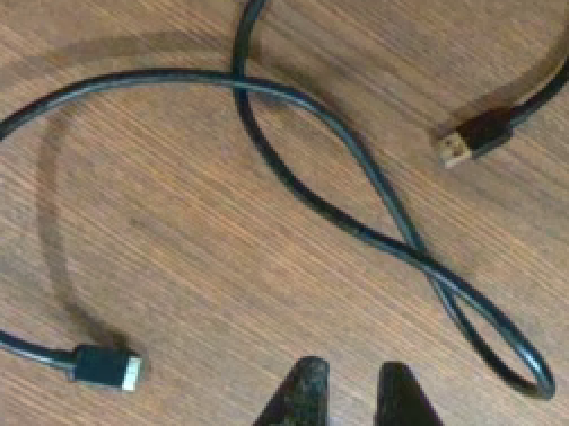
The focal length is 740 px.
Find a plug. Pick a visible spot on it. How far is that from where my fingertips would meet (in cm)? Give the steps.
Where the fingertips would meet: at (360, 398), depth ≈ 9.5 cm
Plug: at (107, 366), depth ≈ 28.6 cm
Ahead = object depth - fingertip depth = 28.6 - 9.5 = 19.1 cm
Right of the fingertips ≈ -10.1 cm
Down from the fingertips ≈ 5.5 cm
Total distance = sqrt(ahead^2 + right^2 + down^2) = sqrt(19.1^2 + (-10.1)^2 + 5.5^2) = 22.3 cm
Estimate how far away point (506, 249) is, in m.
0.318
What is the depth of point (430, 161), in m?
0.311
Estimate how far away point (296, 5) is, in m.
0.298
